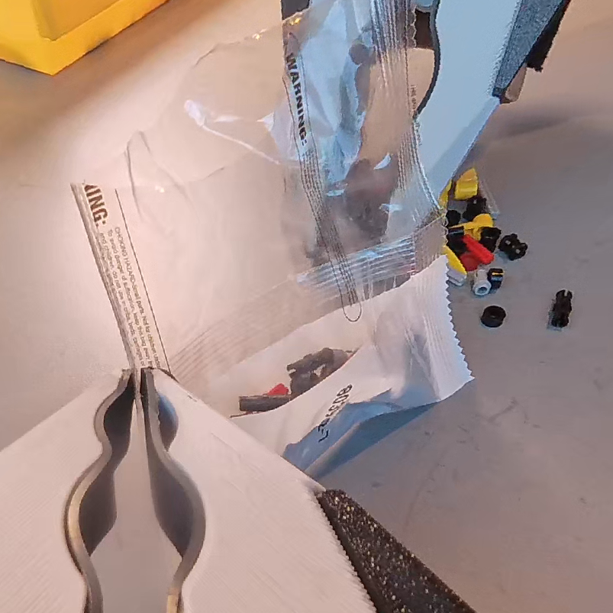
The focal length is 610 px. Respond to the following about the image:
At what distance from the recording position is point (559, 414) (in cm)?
22.7

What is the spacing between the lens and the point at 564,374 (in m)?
0.24

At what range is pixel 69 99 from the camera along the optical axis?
38.5 centimetres

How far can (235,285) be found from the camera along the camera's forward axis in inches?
6.12

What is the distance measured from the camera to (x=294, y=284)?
0.17m

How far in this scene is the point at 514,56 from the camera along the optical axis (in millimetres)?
243

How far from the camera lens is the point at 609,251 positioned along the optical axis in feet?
0.94
